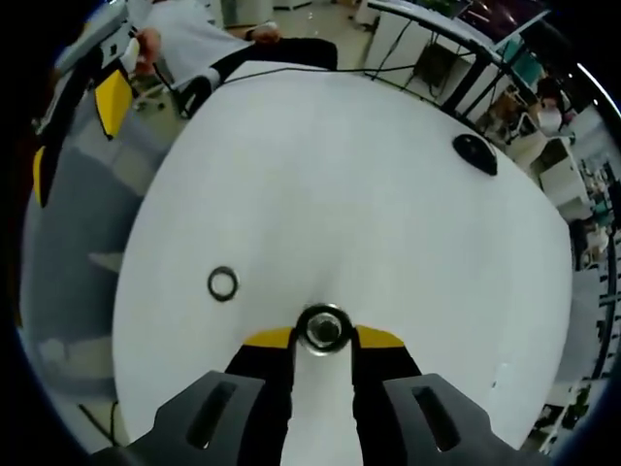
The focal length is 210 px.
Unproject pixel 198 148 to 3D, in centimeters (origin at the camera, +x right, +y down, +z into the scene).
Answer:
(-15.6, -11.7, 22.0)

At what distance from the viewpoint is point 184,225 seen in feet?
0.64

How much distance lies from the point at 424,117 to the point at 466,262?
0.791ft

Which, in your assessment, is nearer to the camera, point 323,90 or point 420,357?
point 420,357

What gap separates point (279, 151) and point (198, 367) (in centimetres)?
26.0

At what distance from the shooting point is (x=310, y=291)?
7.48 inches

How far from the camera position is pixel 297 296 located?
0.19 meters

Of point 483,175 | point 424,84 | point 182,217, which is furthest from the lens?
point 424,84

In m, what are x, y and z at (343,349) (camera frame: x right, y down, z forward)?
(0.026, 0.110, 0.178)

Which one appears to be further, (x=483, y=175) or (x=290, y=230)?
(x=483, y=175)

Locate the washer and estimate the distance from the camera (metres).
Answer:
[322, 329], 0.121 metres

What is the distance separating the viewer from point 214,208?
7.96 inches

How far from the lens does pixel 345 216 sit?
0.694 feet

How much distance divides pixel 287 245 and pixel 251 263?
1.56 inches

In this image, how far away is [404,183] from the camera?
9.06 inches

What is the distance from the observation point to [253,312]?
180 mm

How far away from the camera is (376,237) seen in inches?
8.23

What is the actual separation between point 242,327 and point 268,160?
182mm
